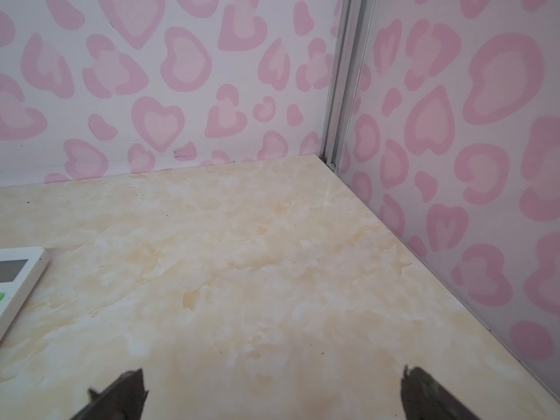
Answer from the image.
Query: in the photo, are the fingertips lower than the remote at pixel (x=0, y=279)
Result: yes
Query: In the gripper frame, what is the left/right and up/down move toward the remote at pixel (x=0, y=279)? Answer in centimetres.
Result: left 22.4 centimetres; down 4.2 centimetres
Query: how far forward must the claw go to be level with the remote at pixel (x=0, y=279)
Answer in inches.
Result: 4.8 inches
